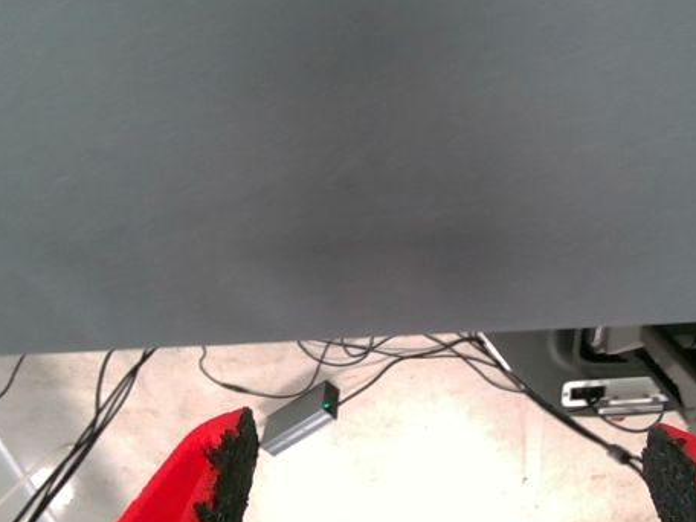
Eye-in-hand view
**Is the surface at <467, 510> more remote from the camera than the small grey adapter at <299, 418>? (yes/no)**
yes

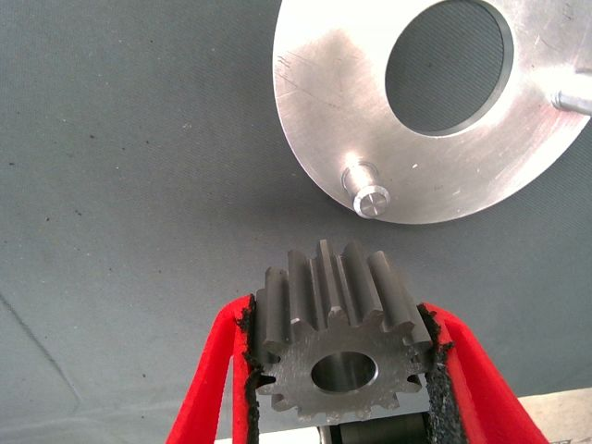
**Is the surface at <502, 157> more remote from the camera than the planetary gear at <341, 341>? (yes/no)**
yes

